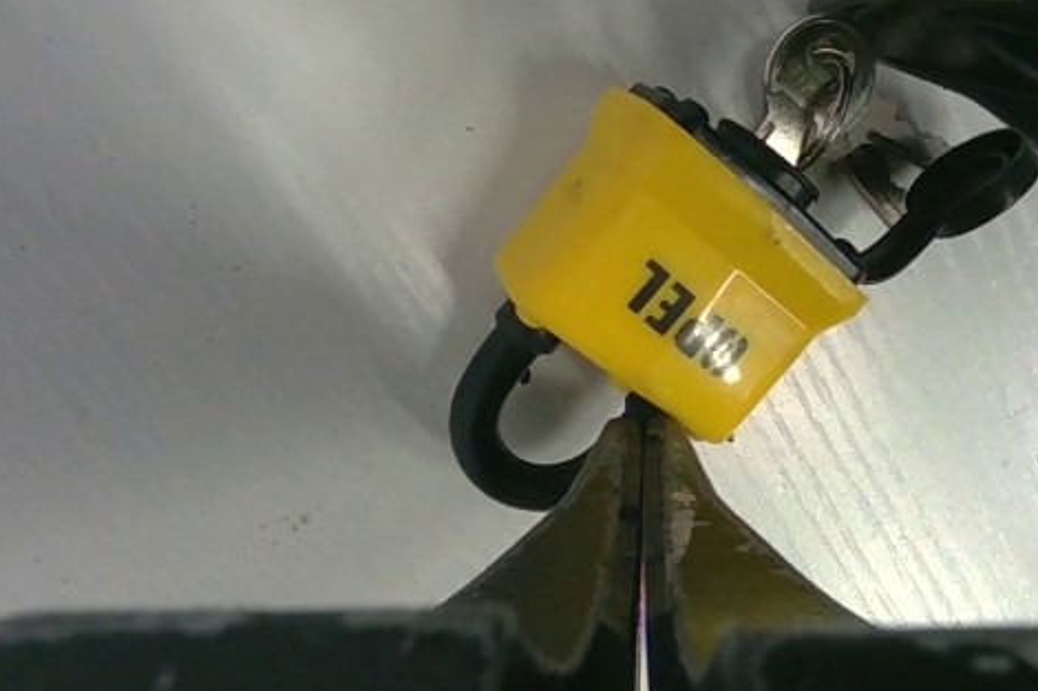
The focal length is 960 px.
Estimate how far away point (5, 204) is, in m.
0.13
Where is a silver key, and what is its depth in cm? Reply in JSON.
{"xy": [820, 62], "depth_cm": 14.7}
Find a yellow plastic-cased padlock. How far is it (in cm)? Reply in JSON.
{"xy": [659, 266], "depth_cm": 13.2}
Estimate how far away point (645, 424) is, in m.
0.14
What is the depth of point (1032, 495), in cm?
19.7
